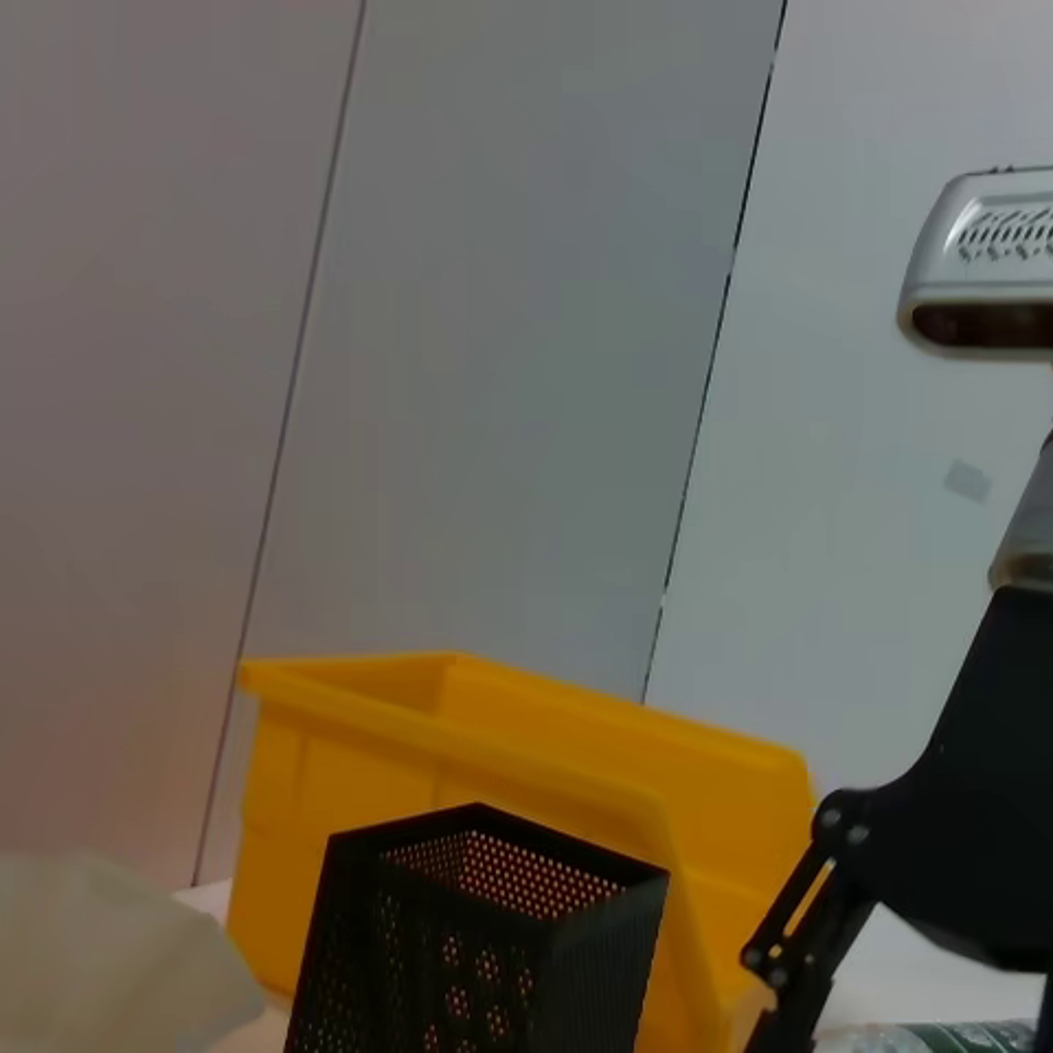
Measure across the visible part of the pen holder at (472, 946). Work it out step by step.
True span ≈ 9.4 cm
Opposite edges: (310, 929), (659, 929)
Span in pixels = 659 − 310 = 349 px
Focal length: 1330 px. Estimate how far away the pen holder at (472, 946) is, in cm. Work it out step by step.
Distance = focal length × true span ÷ span in pixels = 1330 × 9.4 ÷ 349 = 35.8 cm
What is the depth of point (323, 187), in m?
0.587
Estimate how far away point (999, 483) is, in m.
0.906
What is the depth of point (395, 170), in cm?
62.6
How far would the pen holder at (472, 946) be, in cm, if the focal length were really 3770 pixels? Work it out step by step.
Distance = focal length × true span ÷ span in pixels = 3770 × 9.4 ÷ 349 = 101.5 cm
